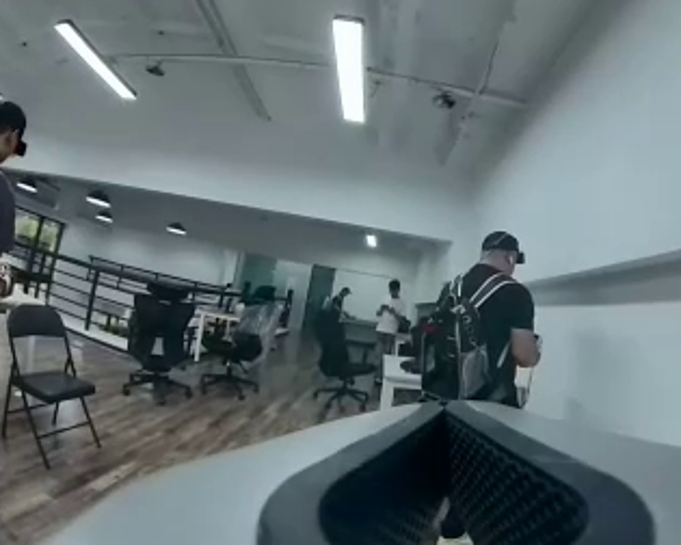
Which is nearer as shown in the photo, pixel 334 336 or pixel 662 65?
pixel 662 65

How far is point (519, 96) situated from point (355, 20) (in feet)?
5.47

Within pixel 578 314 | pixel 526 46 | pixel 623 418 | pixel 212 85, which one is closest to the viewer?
pixel 623 418

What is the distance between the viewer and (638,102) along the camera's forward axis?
939 millimetres

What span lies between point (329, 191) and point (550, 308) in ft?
10.38

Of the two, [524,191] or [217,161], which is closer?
[524,191]

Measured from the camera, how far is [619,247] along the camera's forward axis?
1.07m

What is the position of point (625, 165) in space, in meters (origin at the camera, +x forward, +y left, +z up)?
(1.046, -1.255, 0.483)

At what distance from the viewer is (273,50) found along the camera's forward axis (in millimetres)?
3194

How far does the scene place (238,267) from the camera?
5.96m

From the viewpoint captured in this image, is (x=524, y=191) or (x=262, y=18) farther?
(x=262, y=18)

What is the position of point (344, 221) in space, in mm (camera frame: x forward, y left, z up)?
(4254, -43, 654)

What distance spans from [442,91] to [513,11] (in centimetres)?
99.9

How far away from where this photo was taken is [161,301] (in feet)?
9.63

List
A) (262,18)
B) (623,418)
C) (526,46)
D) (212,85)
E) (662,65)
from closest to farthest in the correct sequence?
(662,65) < (623,418) < (526,46) < (262,18) < (212,85)

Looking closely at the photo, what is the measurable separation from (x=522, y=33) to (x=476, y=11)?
0.40m

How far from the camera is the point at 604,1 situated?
1.14m

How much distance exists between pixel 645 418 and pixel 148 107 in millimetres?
6522

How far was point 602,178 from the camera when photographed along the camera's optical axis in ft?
4.04

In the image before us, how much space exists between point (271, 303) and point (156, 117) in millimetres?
3360

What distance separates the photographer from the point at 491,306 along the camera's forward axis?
1.29 meters

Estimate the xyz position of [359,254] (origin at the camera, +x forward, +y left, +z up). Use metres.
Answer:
(5.493, -0.314, 0.304)

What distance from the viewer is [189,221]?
579.4 cm
